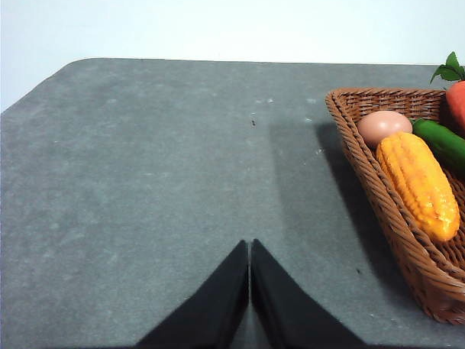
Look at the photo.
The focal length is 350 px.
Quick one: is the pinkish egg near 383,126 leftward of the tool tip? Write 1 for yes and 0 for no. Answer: 0
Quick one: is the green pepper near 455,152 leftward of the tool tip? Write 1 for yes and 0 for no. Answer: 0
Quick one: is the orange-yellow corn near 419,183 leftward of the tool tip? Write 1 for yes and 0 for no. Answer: 0
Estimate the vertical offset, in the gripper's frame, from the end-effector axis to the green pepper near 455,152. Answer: 4.0 cm down
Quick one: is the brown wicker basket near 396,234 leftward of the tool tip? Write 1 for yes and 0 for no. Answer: 0
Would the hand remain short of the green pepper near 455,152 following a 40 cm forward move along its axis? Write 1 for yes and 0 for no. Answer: 0
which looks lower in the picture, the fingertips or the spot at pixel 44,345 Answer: the spot at pixel 44,345
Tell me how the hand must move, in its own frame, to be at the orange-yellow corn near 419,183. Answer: 13.1 cm right / 3.7 cm down / 14.5 cm forward
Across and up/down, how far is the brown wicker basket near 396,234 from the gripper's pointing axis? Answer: 9.1 cm right / 4.6 cm down
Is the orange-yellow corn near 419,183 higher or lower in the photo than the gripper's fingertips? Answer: higher
